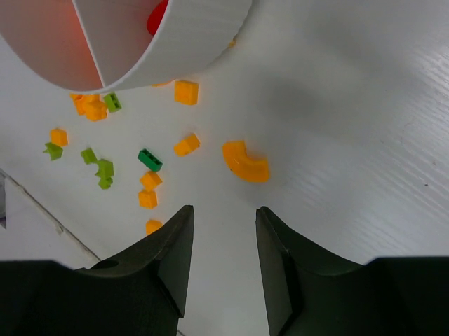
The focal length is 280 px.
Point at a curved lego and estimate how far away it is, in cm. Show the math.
Position in the image: (250, 169)
Edge pixels: (223, 145), (267, 180)
Span in pixels = √((267 − 223)² + (180 − 145)²) = 56 px
True span ≈ 4.4 cm
Depth = focal length × true span ÷ span in pixels = 280 × 4.4 ÷ 56 = 22.0 cm
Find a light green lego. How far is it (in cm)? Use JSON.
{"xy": [53, 150], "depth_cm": 32.2}
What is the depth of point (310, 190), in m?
0.205
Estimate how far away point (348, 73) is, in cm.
16.6
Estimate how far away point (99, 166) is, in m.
0.297
